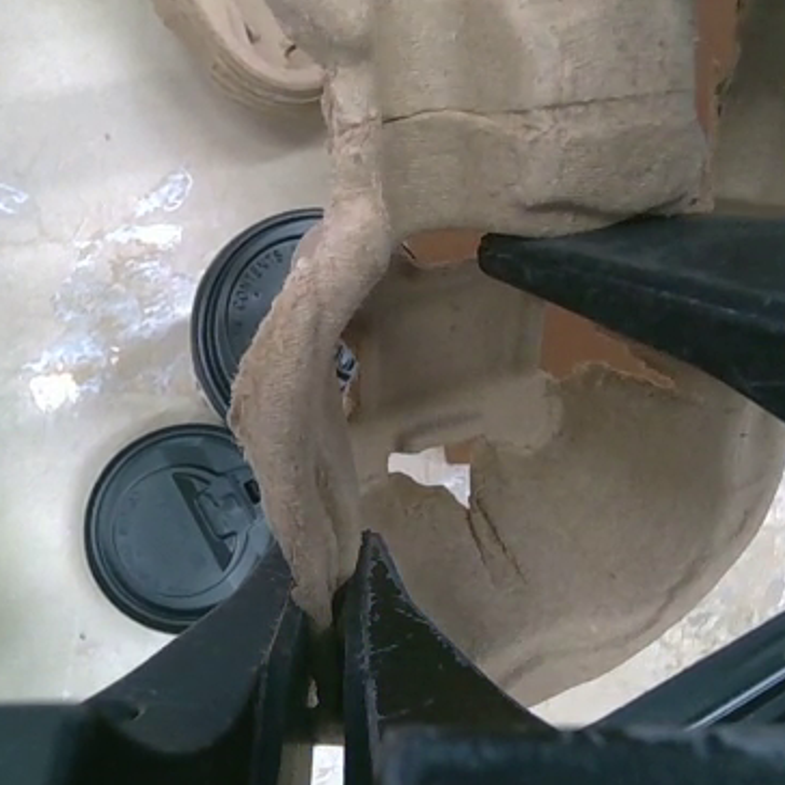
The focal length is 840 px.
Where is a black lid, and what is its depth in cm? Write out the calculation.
Location: (236, 290)
Edge pixels: (198, 379), (278, 214)
Size in pixels = sqrt((278 - 198)^2 + (379 - 214)^2) = 183 px
Physical size: about 6.3 cm
Depth = focal length * physical size / size in pixels = 840 * 6.3 / 183 = 28.9 cm
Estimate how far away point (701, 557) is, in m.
0.159
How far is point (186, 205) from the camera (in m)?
0.397
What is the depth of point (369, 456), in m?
0.155
